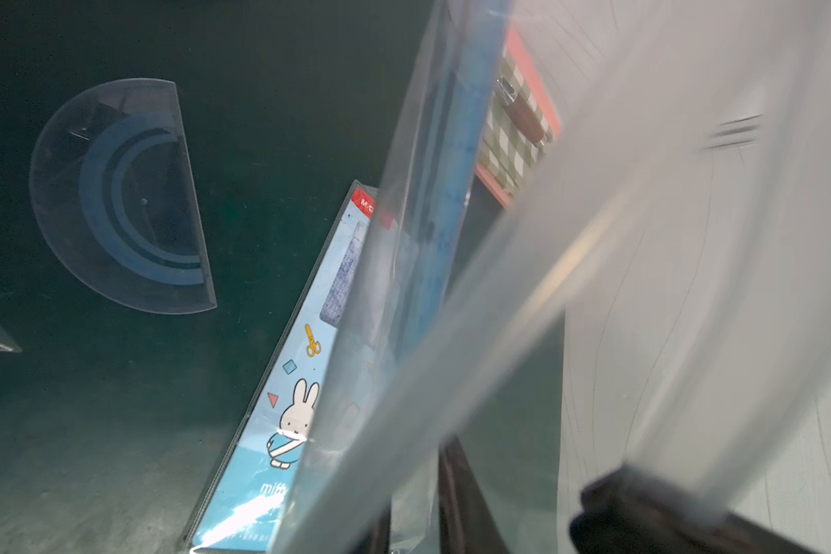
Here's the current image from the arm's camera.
Input: How far does the hand have to reach forward to get level with the green checked cloth at (510, 157)? No need to be exact. Reply in plain English.
Output: Roughly 39 cm.
Input: Which way must you shift to be aligned with the green checked cloth at (510, 157): left or right? Reply in plain English.
Output: Should be right.
